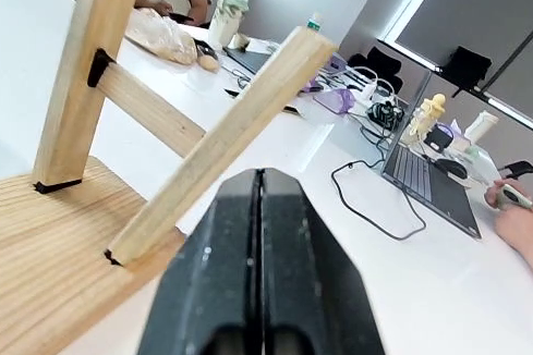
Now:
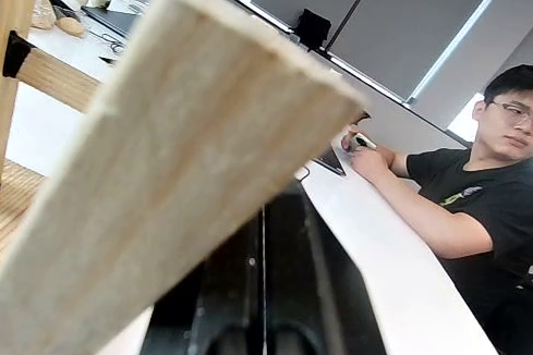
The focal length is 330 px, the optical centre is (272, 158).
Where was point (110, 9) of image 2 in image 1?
[248, 49]
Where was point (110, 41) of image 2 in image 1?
[238, 76]
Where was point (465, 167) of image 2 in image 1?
out of view
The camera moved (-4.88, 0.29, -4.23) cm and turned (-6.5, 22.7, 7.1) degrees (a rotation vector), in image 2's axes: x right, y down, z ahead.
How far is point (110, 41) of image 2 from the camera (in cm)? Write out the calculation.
Same point in image 1: (238, 76)
Lens distortion: small
Without the rotation = (238, 76) rotated by (6.5, -22.7, -7.1) degrees = (73, 34)
Shift in x = 73 - 110 = -37 px
Pixels from centre = 73 - 272 = -199 px
Depth = (focal length × move right - pixels from centre × move ahead) / shift = (330 × (-4.88) - (-199) × (-4.23)) / (-37) = (-1610.4 - 841.77) / (-37) = -2452.17 / (-37) = 66.3 cm
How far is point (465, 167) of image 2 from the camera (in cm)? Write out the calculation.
Same point in image 1: out of view, so can't triangulate
Estimated depth ≈ 85.9 cm
